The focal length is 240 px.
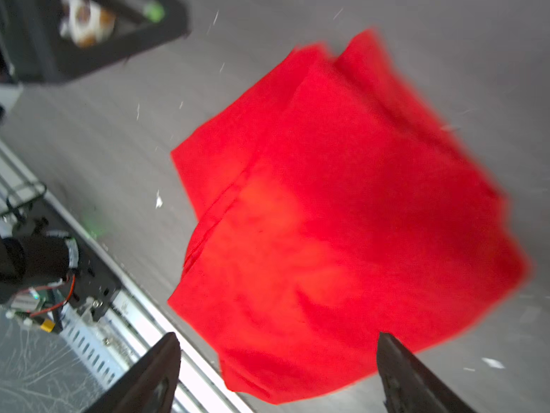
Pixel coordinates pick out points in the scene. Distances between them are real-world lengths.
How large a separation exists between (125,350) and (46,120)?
355 millimetres

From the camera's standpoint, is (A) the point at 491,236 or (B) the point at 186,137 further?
(B) the point at 186,137

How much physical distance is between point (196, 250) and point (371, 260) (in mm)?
210

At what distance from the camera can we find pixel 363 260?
25.6 centimetres

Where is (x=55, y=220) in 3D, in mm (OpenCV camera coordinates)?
(-323, 19, 357)

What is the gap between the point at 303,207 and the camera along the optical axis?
273mm

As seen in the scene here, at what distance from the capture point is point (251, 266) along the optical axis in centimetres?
28.1

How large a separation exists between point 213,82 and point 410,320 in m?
0.354

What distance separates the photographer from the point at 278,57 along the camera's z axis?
30.2 cm

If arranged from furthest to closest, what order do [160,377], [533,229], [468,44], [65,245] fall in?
[65,245]
[468,44]
[533,229]
[160,377]

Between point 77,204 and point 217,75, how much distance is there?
10.78 inches

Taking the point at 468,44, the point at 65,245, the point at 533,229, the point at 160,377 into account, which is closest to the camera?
the point at 160,377

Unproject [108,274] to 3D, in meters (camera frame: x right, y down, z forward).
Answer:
(-0.228, 0.088, 0.331)

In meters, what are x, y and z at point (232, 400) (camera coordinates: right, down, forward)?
(-0.051, 0.219, 0.285)

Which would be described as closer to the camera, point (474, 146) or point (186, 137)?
point (474, 146)

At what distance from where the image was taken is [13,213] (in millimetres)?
365

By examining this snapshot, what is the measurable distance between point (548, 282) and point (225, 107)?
1.283ft

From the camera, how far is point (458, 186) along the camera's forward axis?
24.0 cm

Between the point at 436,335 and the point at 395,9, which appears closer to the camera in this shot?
the point at 436,335

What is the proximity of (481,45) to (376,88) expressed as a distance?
0.363 feet

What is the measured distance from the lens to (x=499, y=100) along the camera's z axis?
0.791ft

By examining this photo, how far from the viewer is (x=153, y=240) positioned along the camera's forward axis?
1.072 feet

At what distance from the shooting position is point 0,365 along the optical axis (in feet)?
1.213
